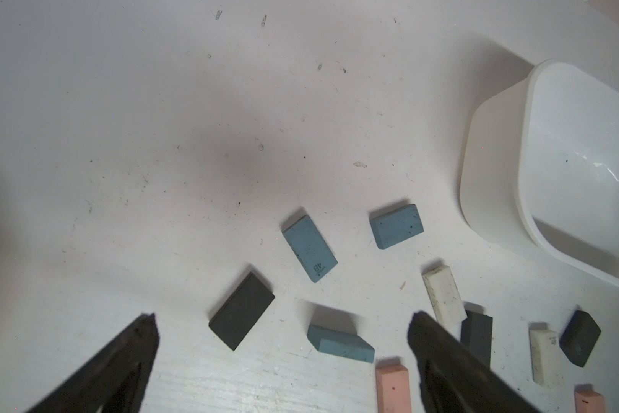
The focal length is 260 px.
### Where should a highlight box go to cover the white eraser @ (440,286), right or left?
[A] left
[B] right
[B] right

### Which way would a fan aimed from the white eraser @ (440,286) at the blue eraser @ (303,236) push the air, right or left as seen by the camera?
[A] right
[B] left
[B] left

